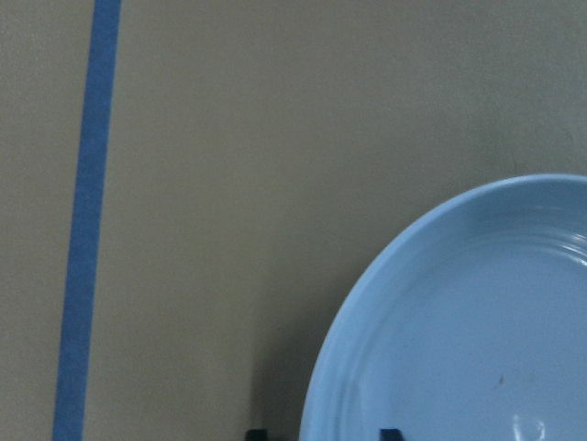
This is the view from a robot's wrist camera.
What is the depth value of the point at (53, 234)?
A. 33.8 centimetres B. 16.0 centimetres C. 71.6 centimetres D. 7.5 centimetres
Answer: B. 16.0 centimetres
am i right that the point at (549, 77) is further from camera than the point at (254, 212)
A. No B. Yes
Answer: B. Yes
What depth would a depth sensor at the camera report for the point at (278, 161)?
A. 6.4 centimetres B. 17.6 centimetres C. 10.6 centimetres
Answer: B. 17.6 centimetres
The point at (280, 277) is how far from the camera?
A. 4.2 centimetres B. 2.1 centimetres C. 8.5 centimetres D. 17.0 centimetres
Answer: D. 17.0 centimetres
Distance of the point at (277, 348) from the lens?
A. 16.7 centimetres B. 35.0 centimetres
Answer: A. 16.7 centimetres
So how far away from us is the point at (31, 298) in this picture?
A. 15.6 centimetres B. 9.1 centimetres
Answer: A. 15.6 centimetres
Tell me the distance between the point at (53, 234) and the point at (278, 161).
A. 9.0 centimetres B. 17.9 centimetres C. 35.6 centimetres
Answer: A. 9.0 centimetres
